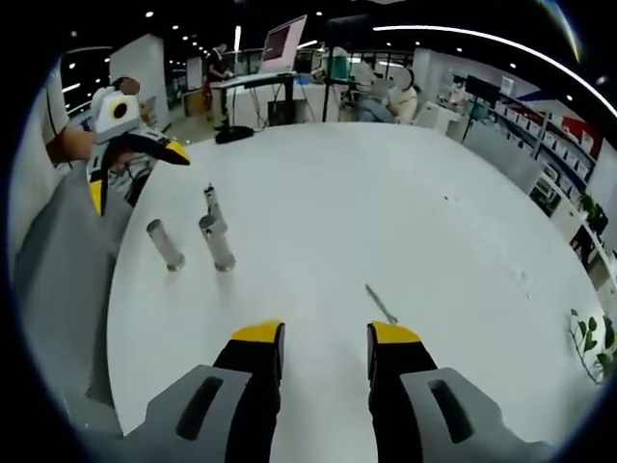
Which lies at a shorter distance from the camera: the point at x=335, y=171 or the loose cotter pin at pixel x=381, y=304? loose cotter pin at pixel x=381, y=304
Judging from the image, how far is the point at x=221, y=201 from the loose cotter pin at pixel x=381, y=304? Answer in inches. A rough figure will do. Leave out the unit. 11
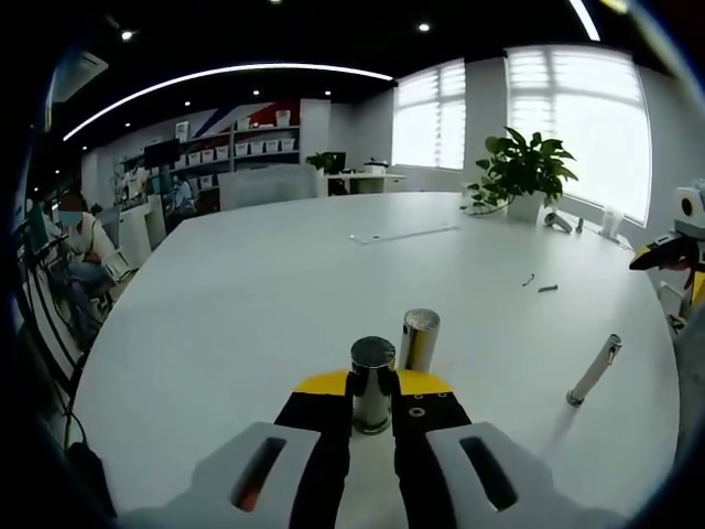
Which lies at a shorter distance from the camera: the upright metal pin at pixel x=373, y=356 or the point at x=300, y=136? upright metal pin at pixel x=373, y=356
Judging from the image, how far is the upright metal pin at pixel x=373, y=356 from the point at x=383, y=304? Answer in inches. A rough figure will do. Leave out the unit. 6
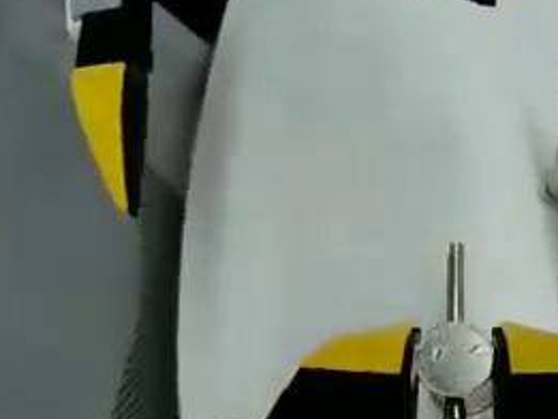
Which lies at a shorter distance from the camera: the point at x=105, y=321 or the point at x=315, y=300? point at x=315, y=300
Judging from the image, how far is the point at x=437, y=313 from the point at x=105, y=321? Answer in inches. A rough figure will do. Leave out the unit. 7
